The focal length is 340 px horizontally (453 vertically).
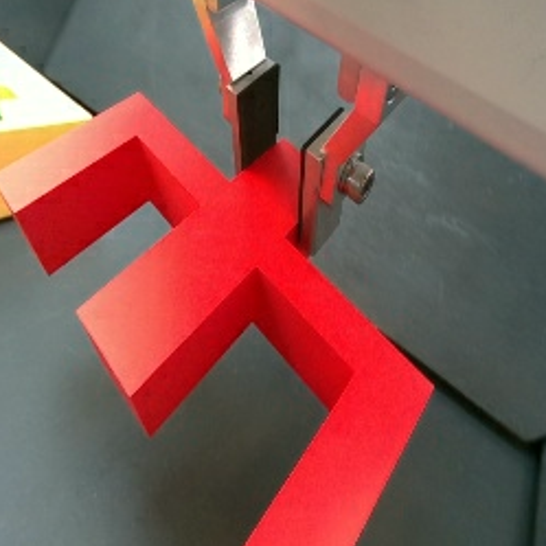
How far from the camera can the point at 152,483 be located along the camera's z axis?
0.158 meters

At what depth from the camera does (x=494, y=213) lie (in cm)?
24.2

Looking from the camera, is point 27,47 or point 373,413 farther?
point 27,47

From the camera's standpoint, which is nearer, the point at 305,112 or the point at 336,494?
the point at 336,494

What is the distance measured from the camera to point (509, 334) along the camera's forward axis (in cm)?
22.5

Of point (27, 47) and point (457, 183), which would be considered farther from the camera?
point (27, 47)

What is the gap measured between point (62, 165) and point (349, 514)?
141 millimetres

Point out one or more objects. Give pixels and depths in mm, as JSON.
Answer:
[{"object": "board", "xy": [18, 132], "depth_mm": 242}]

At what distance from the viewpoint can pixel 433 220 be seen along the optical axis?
0.838ft

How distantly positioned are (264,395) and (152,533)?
3.18 inches

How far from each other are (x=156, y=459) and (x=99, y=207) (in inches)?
3.70

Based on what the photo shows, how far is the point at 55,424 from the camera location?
0.544 ft

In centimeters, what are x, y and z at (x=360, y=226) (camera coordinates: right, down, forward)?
(6.9, -2.7, 27.3)

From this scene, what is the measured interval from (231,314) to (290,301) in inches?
0.87

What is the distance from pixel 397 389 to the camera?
10.7 centimetres

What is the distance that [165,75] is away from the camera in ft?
1.272

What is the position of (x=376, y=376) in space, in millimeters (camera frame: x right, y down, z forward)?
(32, 24, 108)

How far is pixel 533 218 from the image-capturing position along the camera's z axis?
0.765ft
